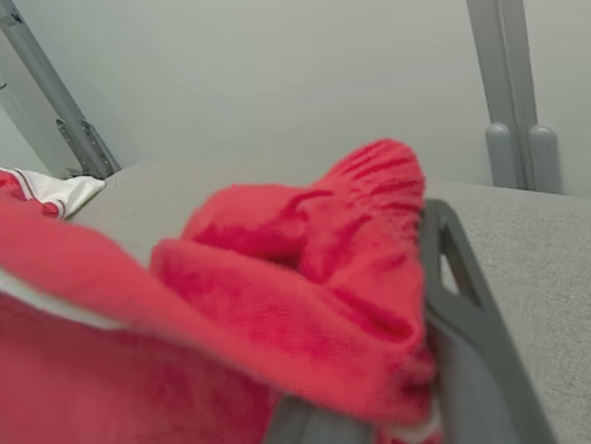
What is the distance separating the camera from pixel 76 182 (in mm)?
826

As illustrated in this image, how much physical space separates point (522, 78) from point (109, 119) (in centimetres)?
95.2

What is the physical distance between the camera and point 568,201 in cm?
49.7

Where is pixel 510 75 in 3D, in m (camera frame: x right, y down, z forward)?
(0.294, -0.199, 0.777)

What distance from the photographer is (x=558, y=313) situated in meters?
0.402

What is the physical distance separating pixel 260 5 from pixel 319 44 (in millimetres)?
112

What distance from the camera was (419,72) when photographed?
85.6cm

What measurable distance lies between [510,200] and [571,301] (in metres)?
0.136

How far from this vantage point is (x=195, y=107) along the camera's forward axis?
120.2 cm

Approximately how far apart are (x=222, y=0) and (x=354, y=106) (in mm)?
275

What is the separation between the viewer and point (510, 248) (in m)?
0.471

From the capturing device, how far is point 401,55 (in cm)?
85.3

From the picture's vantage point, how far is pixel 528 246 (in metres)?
0.464

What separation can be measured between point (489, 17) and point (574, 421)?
56.0 cm

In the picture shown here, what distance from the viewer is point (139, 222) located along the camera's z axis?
69.9 cm

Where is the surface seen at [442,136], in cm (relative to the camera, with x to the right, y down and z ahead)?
(23.0, -13.2, 91.1)

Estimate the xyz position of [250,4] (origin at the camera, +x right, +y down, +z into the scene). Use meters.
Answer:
(-0.072, -0.345, 0.950)
